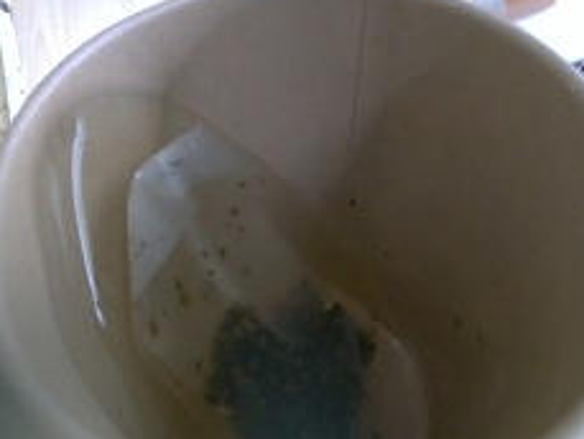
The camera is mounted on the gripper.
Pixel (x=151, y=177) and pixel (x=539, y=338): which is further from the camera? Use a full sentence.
Ranking pixel (x=151, y=177) and pixel (x=539, y=338) by depth, the farther comes out as pixel (x=151, y=177).
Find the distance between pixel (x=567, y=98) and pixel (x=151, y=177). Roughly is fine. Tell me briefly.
Straight-line distance, pixel (x=567, y=98) to pixel (x=151, y=177): 0.08 meters.
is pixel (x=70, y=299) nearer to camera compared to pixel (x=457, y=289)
yes
